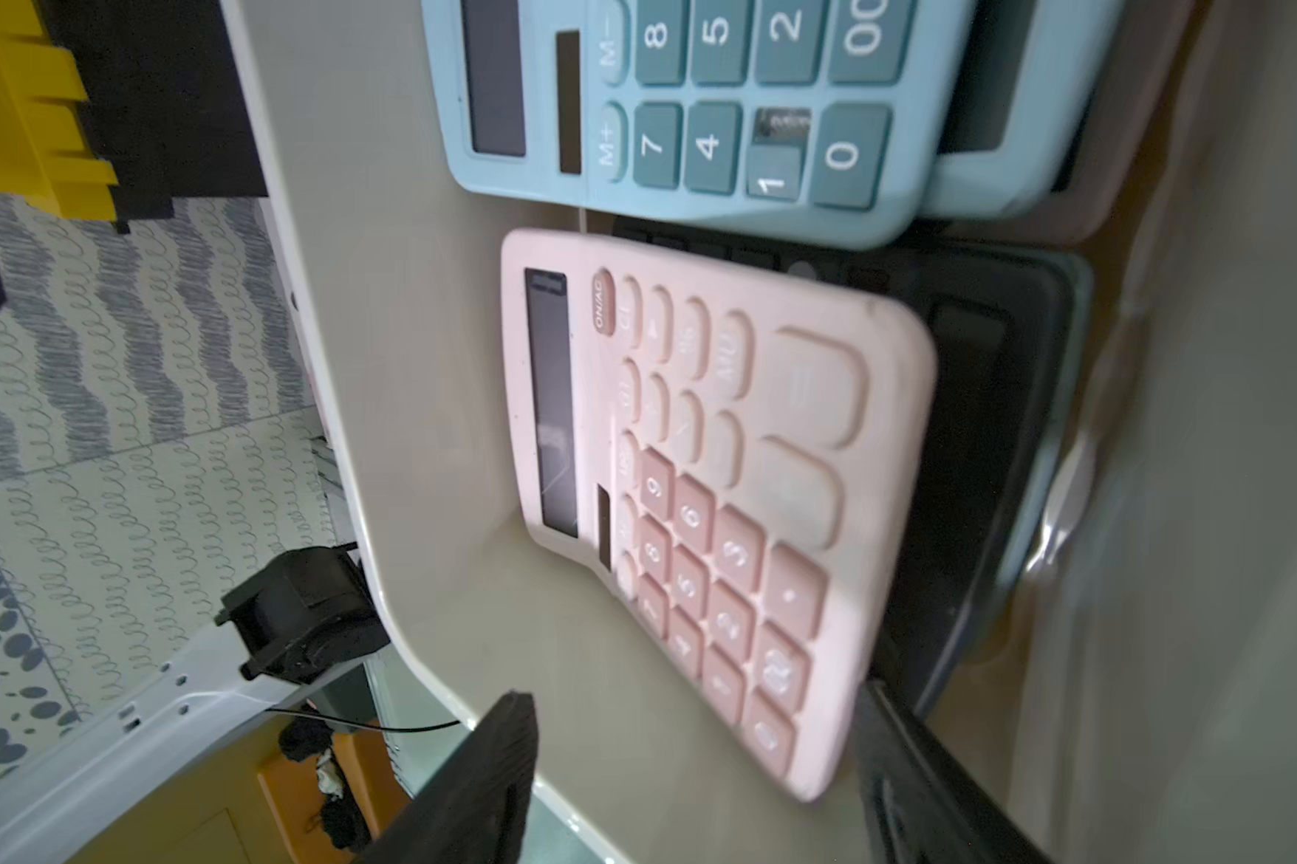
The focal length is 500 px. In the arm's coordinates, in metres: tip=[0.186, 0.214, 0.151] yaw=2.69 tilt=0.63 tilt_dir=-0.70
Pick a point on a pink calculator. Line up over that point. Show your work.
Pink calculator: at (722, 395)
Going straight down, the gripper lands at: (764, 626)
Gap right in the image ≈ -0.017 m
Gap up in the image ≈ 0.049 m
Image right, in the arm's axes = (cos(yaw), sin(yaw)) = (cos(2.69), sin(2.69)) = (-0.900, 0.436)
Image up, in the arm's axes = (-sin(yaw), cos(yaw)) = (-0.436, -0.900)
Move = gap right · image right + gap up · image up = -0.017 · (-0.900, 0.436) + 0.049 · (-0.436, -0.900) = (-0.006, -0.052) m
Goal = tip + move = (0.186, 0.214) + (-0.006, -0.052) = (0.180, 0.162) m
Distance to move = √((-0.006)² + (-0.052)²) = 0.052 m
Already lined up (within 0.02 m)? 0.052 ≥ 0.02, so no
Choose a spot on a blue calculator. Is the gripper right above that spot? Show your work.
Blue calculator: at (732, 115)
Going straight down, the gripper lands at: (764, 626)
Gap right in the image ≈ -0.025 m
Gap up in the image ≈ 0.107 m
Image right, in the arm's axes = (cos(yaw), sin(yaw)) = (cos(2.69), sin(2.69)) = (-0.900, 0.436)
Image up, in the arm's axes = (-sin(yaw), cos(yaw)) = (-0.436, -0.900)
Move = gap right · image right + gap up · image up = -0.025 · (-0.900, 0.436) + 0.107 · (-0.436, -0.900) = (-0.024, -0.107) m
Goal = tip + move = (0.186, 0.214) + (-0.024, -0.107) = (0.162, 0.107) m
Distance to move = √((-0.024)² + (-0.107)²) = 0.110 m
Lined up (within 0.02 m)? 0.110 ≥ 0.02, so no
